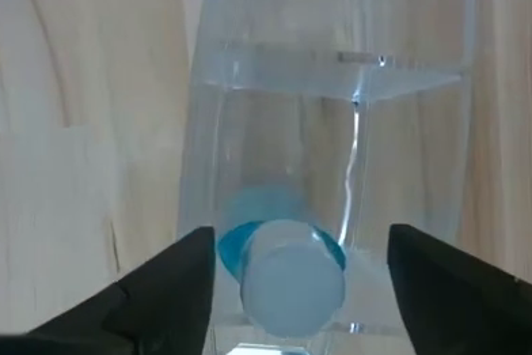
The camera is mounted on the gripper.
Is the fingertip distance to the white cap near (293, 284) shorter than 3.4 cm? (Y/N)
Y

